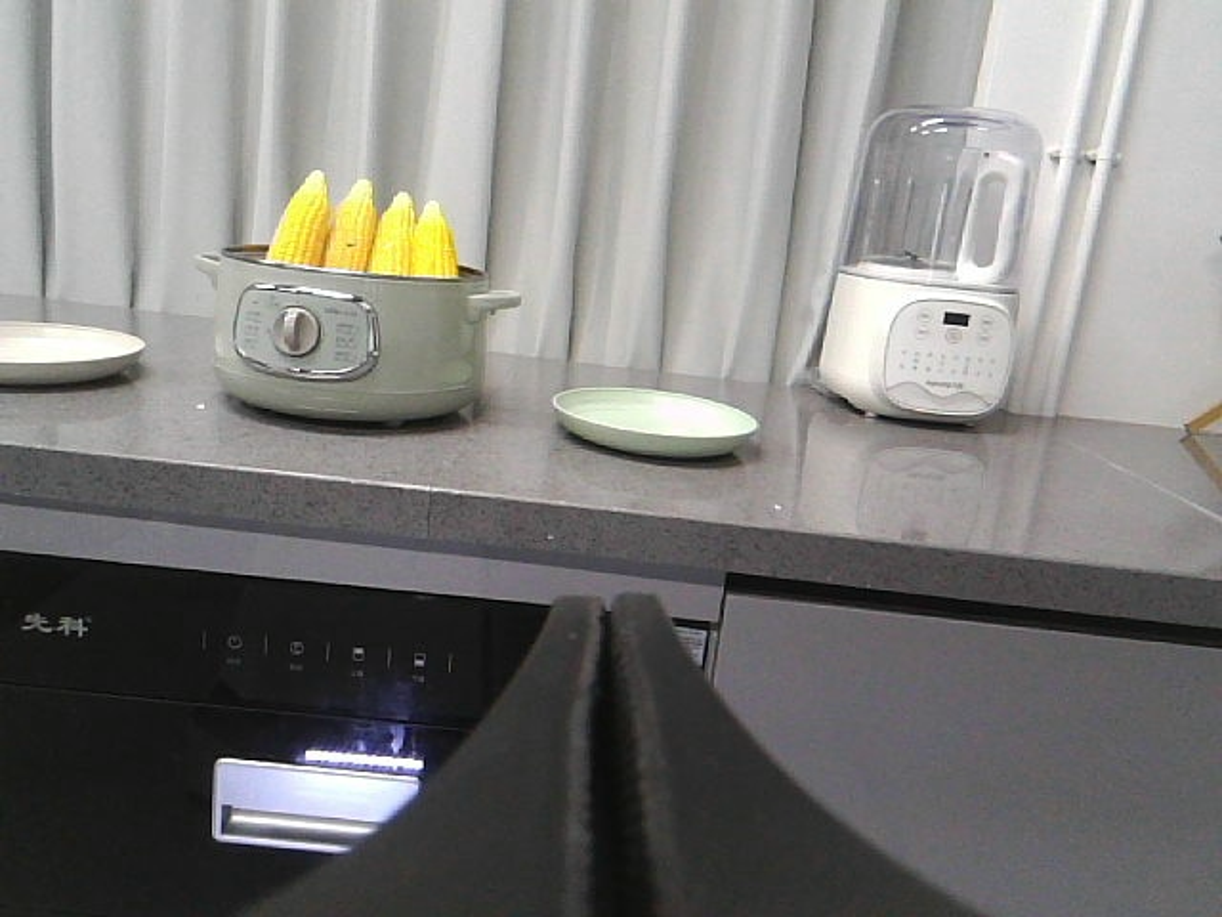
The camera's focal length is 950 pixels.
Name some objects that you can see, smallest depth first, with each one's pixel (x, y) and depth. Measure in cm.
1. black dishwasher: [174, 742], 75.8 cm
2. gray cooking pot: [312, 342], 77.0 cm
3. yellow corn cob: [302, 232], 90.3 cm
4. yellow corn cob: [434, 253], 91.9 cm
5. white plate: [29, 352], 92.8 cm
6. white plate: [650, 423], 94.5 cm
7. yellow corn cob: [356, 220], 94.8 cm
8. yellow corn cob: [394, 232], 95.2 cm
9. white blender: [923, 308], 108.3 cm

